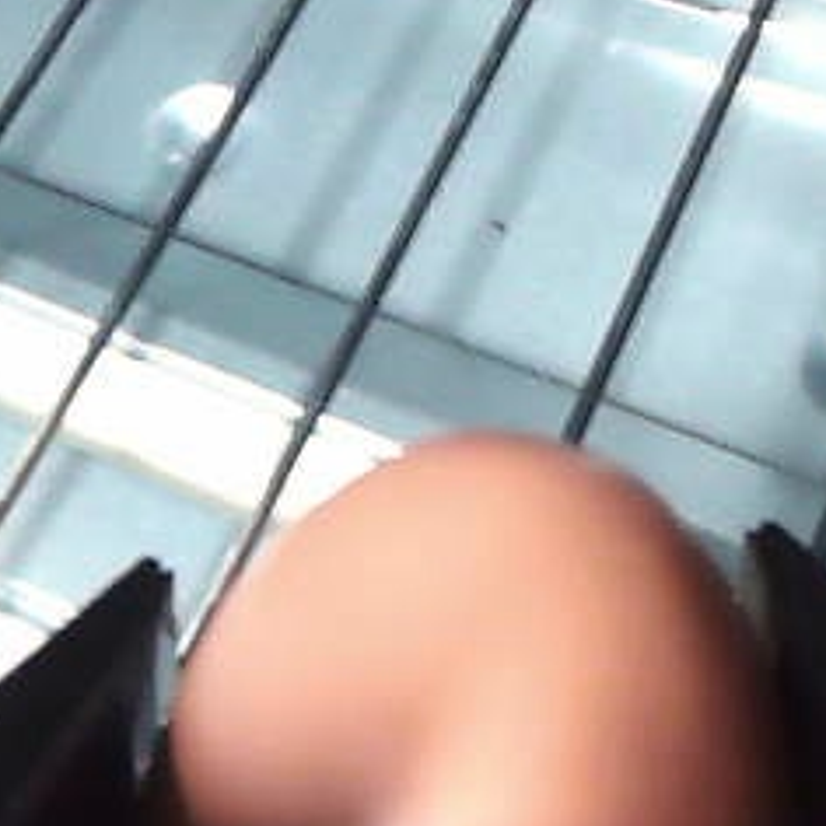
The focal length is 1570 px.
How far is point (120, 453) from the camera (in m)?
0.203
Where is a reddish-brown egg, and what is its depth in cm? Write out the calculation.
Pixel: (470, 806)
Edges: (169, 747), (778, 747)
Size in pixels = 778 − 169 = 609 px
Real size ≈ 3.6 cm
Distance from the camera = focal length × real size / size in pixels = 1570 × 3.6 / 609 = 9.3 cm
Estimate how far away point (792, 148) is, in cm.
21.6
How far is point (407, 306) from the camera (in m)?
0.213
